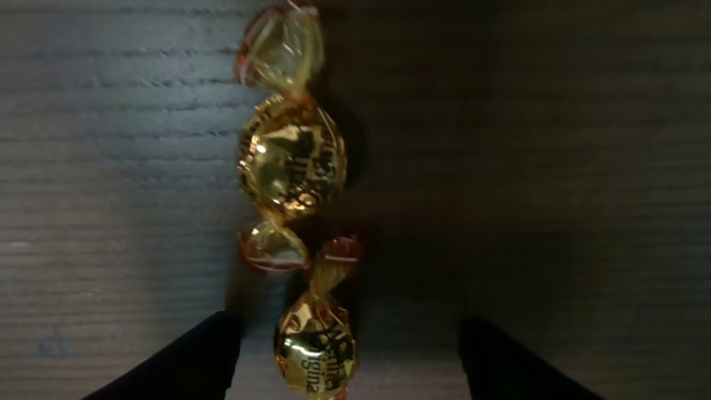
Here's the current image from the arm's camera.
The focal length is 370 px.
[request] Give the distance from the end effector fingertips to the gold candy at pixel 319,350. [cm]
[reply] 1.7cm away.
